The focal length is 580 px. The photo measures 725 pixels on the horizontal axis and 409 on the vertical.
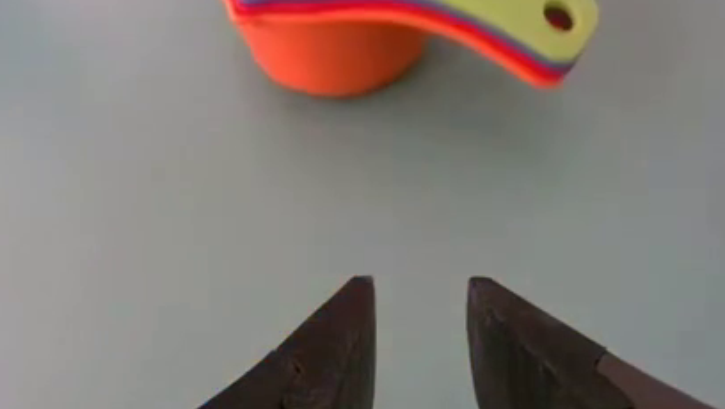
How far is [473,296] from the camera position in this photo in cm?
10.1

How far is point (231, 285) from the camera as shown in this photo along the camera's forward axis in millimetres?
206

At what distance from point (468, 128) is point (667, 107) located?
7.4 centimetres

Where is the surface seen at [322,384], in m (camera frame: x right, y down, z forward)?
(-0.005, 0.020, 0.065)

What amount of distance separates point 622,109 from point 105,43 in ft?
0.766

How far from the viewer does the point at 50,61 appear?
277 millimetres

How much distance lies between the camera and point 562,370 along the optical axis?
69mm

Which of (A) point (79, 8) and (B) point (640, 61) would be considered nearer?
(B) point (640, 61)

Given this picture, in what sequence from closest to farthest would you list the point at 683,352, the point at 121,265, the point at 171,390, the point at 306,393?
the point at 306,393, the point at 683,352, the point at 171,390, the point at 121,265

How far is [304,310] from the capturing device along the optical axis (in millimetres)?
197

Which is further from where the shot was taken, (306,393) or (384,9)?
(384,9)

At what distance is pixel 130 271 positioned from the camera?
0.705 feet

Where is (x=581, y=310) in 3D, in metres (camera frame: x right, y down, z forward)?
(0.070, 0.034, 0.182)

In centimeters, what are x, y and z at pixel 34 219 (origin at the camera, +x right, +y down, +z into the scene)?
(-13.3, 0.6, 23.4)

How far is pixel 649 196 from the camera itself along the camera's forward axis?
19.6cm

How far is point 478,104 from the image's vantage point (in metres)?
0.225

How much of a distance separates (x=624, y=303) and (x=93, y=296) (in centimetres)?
18.5

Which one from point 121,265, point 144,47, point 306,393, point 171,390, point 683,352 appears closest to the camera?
point 306,393

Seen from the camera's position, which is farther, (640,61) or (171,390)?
(640,61)

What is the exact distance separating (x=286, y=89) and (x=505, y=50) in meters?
0.102

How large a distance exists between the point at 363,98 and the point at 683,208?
0.409 feet

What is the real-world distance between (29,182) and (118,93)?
0.054 m

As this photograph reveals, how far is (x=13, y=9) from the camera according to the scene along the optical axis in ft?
0.986
